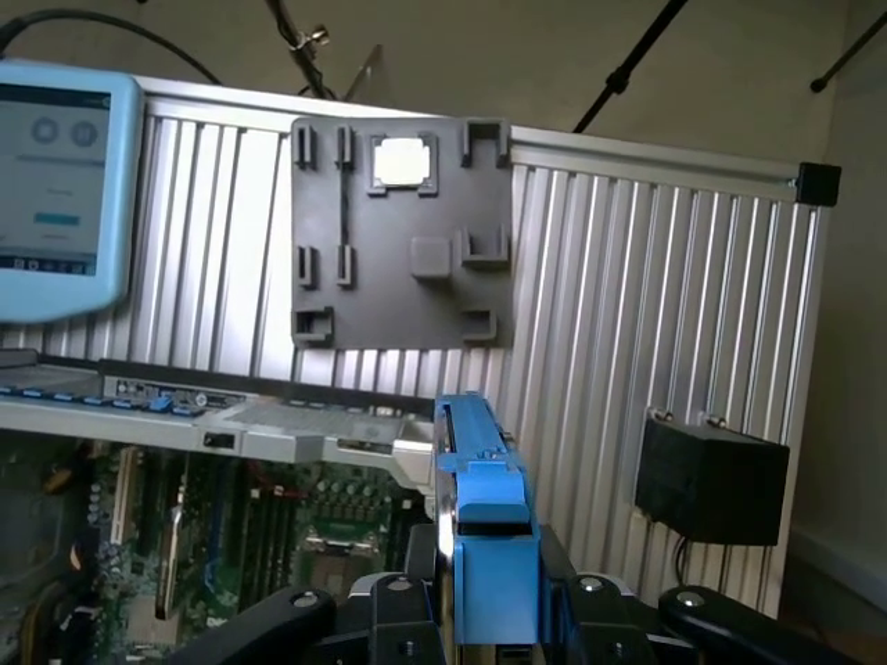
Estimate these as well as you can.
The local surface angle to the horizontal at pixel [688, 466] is 84 deg.
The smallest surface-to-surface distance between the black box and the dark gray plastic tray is 0.145 m.
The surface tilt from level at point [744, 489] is 9 deg.
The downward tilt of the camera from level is 88 deg.
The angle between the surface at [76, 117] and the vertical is 87 deg.
